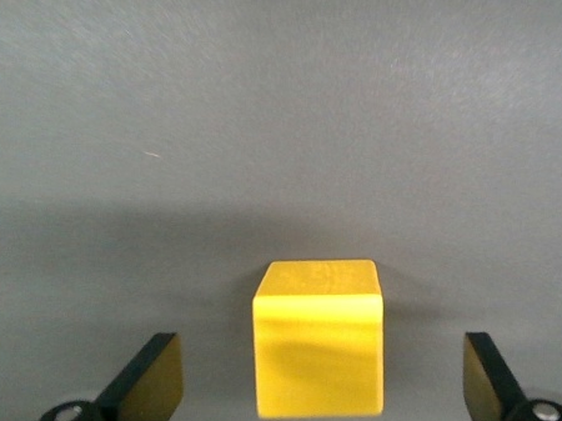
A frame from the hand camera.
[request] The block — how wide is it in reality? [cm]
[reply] 4.7cm
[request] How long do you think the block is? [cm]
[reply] 6.6cm
